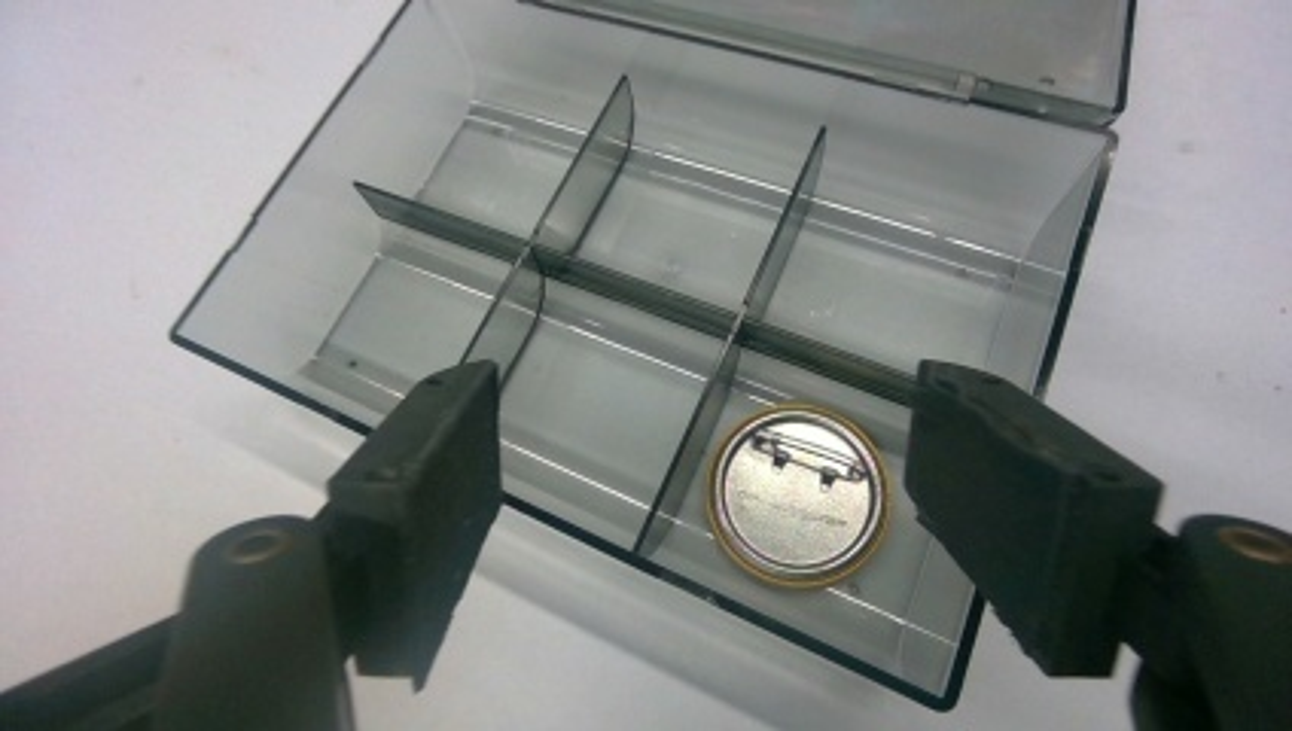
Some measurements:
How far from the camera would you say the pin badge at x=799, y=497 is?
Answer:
15.9 centimeters
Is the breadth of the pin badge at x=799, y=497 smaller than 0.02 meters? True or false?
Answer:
false
